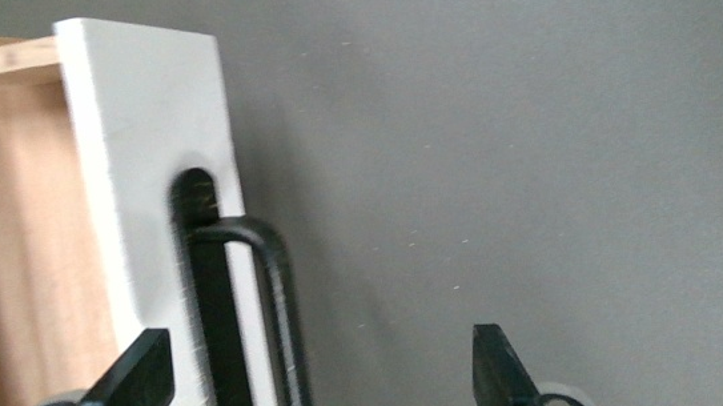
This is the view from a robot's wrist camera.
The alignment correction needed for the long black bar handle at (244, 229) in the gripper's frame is 32 millimeters left and 36 millimeters up.
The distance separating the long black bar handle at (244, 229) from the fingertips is 57 millimeters.
